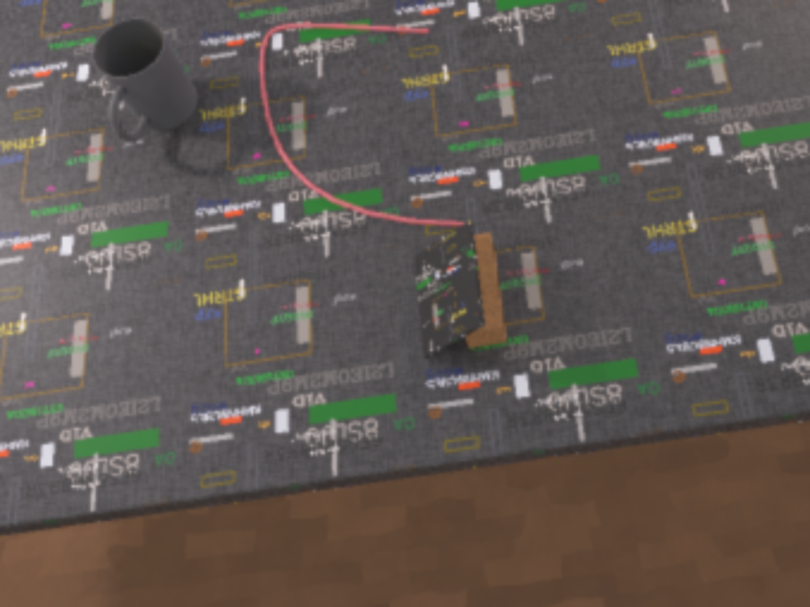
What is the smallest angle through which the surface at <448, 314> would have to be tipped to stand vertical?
49°
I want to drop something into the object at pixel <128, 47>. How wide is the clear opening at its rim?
74 millimeters
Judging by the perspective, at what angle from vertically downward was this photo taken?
27°
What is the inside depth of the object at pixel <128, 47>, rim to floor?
96 millimeters
